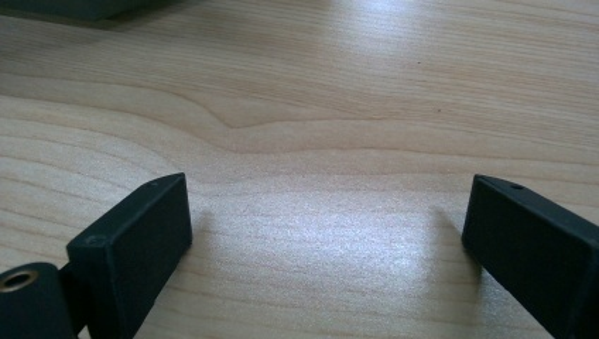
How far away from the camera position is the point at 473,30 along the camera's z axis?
16.9cm

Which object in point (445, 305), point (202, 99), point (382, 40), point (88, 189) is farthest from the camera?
point (382, 40)

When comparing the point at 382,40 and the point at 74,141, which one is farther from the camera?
the point at 382,40

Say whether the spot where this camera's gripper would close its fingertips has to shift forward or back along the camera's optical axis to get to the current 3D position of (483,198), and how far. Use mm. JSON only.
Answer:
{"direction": "back", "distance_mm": 29}

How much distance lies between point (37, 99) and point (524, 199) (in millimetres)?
196

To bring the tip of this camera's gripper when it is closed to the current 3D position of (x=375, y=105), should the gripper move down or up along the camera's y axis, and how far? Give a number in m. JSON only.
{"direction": "up", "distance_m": 0.037}

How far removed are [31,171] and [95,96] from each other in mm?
43

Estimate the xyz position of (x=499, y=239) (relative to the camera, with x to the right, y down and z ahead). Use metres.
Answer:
(0.051, 0.018, 0.078)

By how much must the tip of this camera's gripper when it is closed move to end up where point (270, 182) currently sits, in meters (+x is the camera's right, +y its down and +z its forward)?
(-0.020, -0.002, 0.011)

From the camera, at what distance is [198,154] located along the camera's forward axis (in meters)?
0.130

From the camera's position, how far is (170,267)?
0.081 metres

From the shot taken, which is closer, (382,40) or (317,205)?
(317,205)

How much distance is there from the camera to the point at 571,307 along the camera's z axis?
6.0 cm

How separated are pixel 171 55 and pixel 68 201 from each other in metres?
0.085

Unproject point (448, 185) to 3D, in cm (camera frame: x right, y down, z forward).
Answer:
(6.0, 0.6, 12.3)

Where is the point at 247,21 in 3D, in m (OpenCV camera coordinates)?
(-0.029, -0.083, 0.171)

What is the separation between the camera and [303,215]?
117 millimetres

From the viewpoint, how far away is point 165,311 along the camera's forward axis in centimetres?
10.0

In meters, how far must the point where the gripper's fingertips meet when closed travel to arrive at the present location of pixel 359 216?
0.018

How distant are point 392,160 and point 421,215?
2.6 centimetres

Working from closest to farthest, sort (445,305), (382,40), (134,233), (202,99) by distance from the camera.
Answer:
(134,233)
(445,305)
(202,99)
(382,40)

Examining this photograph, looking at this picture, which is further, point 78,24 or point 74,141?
point 78,24

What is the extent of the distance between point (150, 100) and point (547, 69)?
0.643 feet

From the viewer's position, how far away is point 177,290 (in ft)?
0.340

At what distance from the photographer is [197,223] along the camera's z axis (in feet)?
0.377

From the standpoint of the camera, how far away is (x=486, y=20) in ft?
0.566

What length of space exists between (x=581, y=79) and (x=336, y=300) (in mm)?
161
